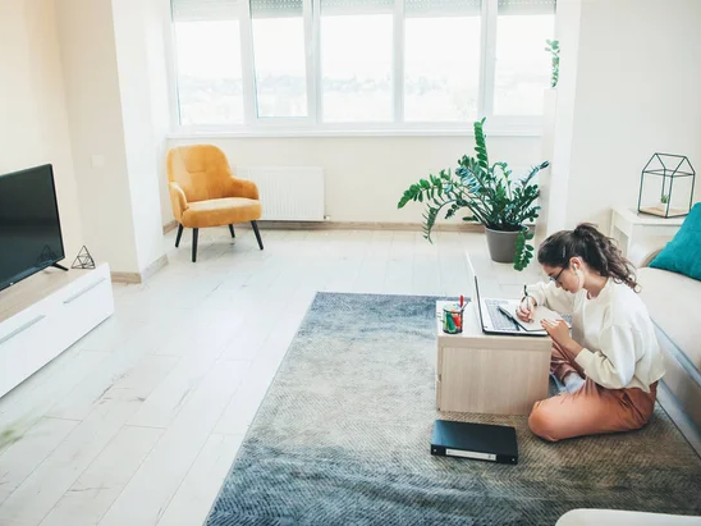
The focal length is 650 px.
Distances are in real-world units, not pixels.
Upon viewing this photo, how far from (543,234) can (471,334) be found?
7.22ft

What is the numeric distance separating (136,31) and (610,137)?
3198mm

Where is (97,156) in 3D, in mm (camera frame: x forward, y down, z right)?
(4309, -704, -1674)

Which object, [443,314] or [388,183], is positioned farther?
[388,183]

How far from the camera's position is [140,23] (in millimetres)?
4517

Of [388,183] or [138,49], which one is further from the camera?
[388,183]

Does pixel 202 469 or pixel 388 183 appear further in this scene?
pixel 388 183

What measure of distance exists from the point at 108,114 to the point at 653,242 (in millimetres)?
3414

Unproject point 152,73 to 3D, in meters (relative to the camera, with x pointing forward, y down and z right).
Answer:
(5.61, -1.64, -1.71)

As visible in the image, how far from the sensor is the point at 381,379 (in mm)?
3069

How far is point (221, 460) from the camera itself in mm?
2466

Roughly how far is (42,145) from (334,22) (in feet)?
9.20

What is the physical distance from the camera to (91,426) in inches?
107

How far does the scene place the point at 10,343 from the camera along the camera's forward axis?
2.97 metres

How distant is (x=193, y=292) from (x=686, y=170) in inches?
125

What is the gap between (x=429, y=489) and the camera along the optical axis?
225 cm

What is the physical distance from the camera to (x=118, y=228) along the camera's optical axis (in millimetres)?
4421

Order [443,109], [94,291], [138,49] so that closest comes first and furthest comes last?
[94,291], [138,49], [443,109]

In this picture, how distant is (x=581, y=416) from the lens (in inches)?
97.3

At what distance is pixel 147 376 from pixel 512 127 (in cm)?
382

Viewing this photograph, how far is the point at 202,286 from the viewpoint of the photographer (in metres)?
4.45

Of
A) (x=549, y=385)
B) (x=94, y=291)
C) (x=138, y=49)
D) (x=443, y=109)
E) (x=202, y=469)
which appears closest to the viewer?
(x=202, y=469)

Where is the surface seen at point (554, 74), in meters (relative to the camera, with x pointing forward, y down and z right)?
(4.43, -1.30, 1.41)
